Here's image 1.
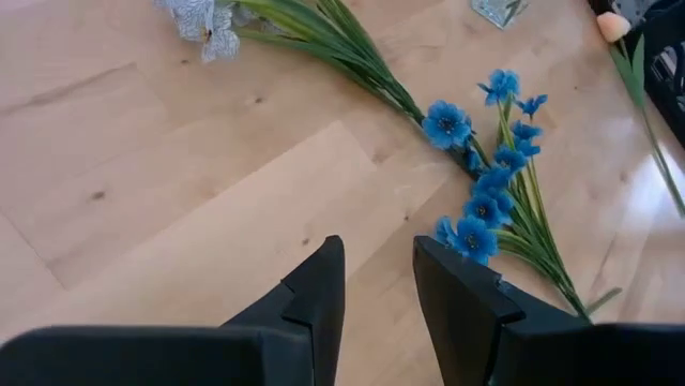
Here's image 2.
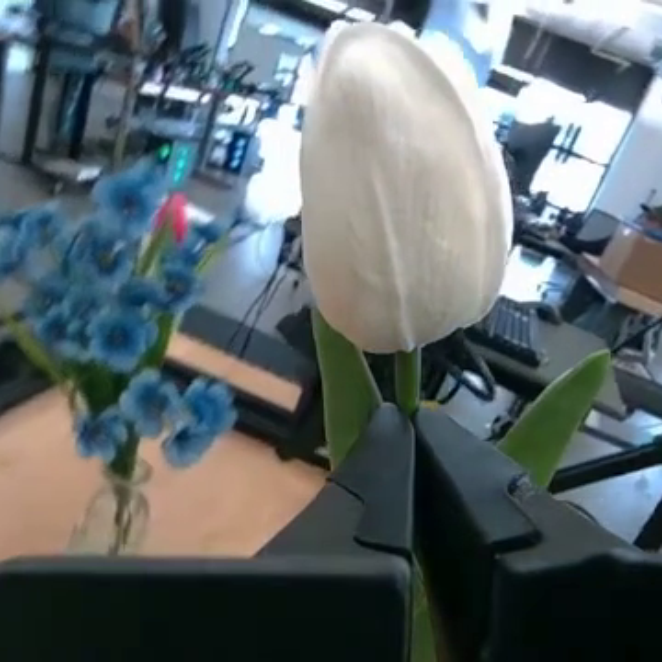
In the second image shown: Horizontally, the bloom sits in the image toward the left.
